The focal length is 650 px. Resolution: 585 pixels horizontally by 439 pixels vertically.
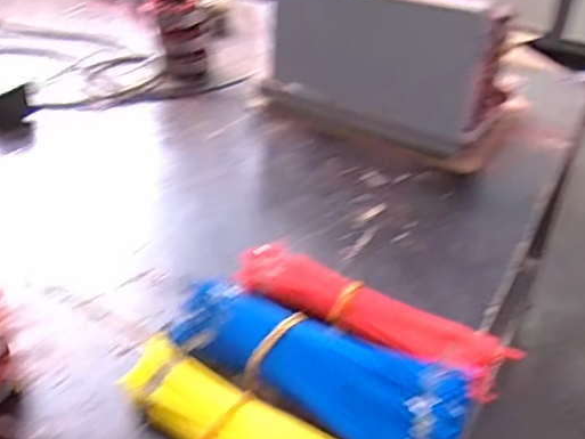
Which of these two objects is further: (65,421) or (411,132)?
(411,132)

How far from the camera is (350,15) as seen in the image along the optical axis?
0.804 metres

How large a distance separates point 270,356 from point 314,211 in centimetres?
26.9

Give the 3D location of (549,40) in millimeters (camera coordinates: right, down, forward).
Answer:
(1032, -719, 2522)

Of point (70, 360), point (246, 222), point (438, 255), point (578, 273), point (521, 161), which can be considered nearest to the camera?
point (70, 360)

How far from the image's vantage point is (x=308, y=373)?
491 mm

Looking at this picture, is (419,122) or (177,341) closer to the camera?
(177,341)

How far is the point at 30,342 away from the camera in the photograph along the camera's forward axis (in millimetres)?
542

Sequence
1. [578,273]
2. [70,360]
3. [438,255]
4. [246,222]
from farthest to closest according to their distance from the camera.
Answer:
[578,273], [246,222], [438,255], [70,360]

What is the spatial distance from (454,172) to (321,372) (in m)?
0.410

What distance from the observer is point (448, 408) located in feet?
1.513

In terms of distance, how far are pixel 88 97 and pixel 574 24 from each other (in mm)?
2136

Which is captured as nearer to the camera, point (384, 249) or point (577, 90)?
point (384, 249)

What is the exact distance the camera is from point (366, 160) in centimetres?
86.6

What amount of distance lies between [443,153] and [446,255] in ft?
0.658

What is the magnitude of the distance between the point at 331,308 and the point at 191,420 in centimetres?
16.6

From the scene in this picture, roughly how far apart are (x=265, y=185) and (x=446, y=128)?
0.779 ft

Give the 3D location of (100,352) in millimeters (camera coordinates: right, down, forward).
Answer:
(-153, 107, 537)

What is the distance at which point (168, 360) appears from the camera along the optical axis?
506 mm

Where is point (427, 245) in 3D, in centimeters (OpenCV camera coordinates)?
(14.4, 2.8, 68.2)

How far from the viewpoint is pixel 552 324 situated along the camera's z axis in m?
1.497

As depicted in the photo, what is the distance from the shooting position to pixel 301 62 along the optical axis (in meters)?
0.876

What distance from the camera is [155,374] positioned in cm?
49.3
